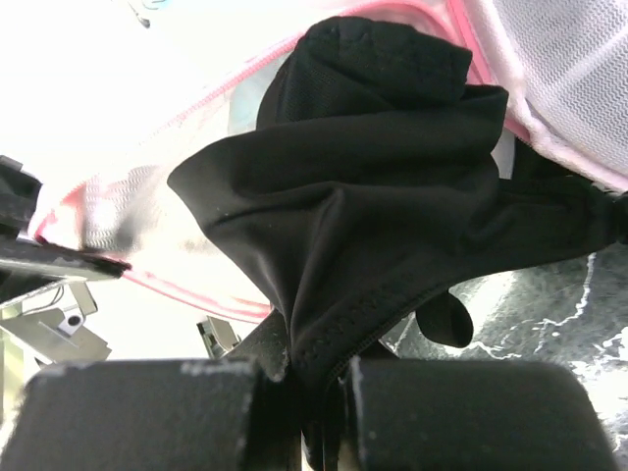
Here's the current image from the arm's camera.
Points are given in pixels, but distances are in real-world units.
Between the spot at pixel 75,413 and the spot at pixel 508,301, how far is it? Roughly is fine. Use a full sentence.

The estimated distance from the spot at pixel 75,413 to the spot at pixel 508,301 is 181mm.

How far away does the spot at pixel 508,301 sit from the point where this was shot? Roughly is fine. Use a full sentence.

The image puts the spot at pixel 508,301 at a depth of 176mm.

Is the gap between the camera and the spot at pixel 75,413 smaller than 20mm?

no

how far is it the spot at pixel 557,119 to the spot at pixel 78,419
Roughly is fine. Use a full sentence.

The estimated distance from the spot at pixel 78,419 to the spot at pixel 557,119 is 142mm.

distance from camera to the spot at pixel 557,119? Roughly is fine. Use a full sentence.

The distance between the camera and the spot at pixel 557,119 comes out to 121mm.

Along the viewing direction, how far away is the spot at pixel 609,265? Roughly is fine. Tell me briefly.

The spot at pixel 609,265 is at a depth of 132mm.

